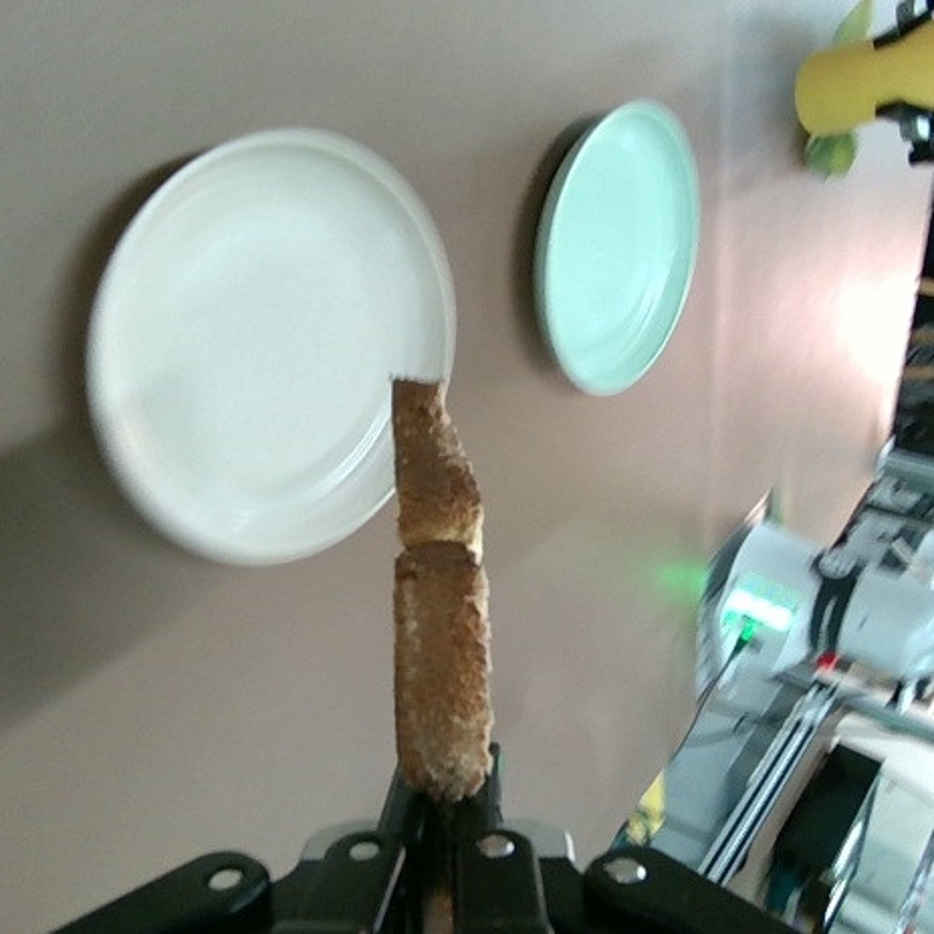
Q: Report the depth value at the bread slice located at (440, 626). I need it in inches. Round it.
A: It's 5 inches away.
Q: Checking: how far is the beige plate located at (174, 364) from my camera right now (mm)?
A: Estimated at 338 millimeters.
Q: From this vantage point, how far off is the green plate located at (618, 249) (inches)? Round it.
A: Depth: 24 inches.
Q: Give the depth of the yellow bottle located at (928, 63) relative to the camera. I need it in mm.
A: About 684 millimeters.
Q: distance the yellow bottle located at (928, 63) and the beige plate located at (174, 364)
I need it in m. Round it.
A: Around 0.70 meters, point to point.
